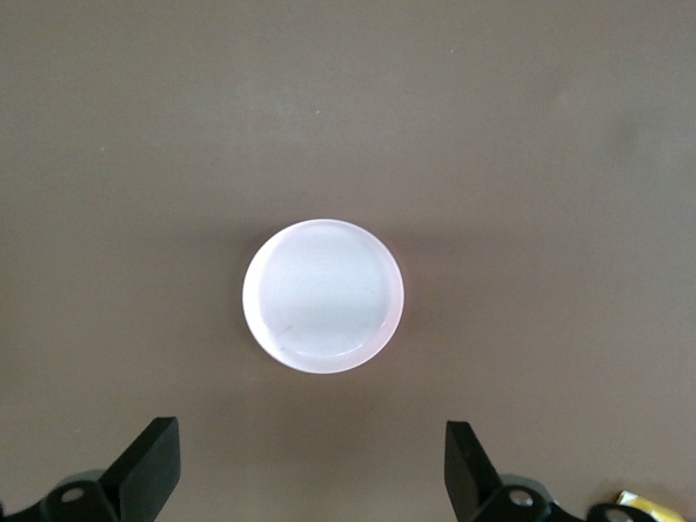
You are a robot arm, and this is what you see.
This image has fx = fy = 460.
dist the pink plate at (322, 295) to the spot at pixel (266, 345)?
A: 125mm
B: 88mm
B: 88mm

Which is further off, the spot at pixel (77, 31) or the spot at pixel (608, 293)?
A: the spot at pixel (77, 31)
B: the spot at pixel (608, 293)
B: the spot at pixel (608, 293)

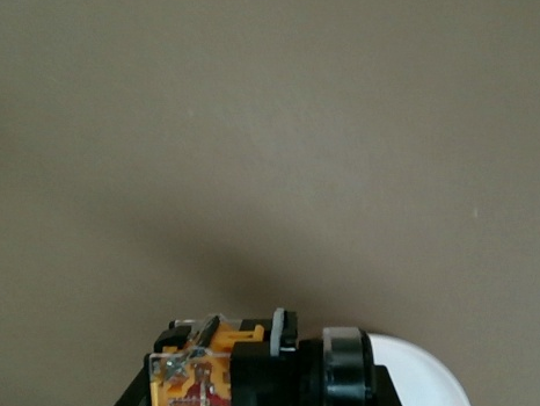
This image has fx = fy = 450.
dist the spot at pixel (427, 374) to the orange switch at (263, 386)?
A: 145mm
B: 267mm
B: 267mm

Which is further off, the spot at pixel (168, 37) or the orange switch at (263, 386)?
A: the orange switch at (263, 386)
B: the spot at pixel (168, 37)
B: the spot at pixel (168, 37)

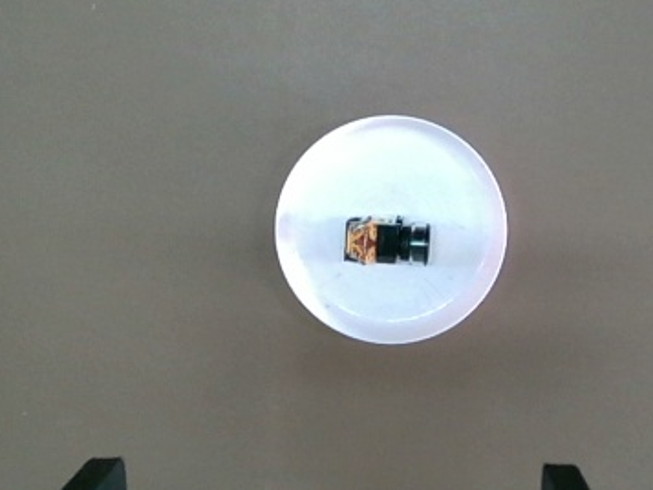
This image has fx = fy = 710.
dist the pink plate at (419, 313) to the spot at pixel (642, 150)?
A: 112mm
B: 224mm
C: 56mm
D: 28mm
B: 224mm

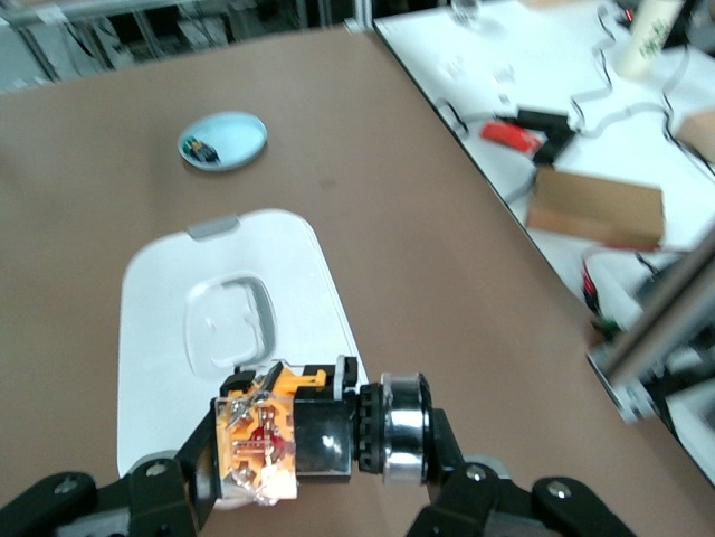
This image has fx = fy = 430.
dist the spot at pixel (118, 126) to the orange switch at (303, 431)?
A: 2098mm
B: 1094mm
B: 1094mm

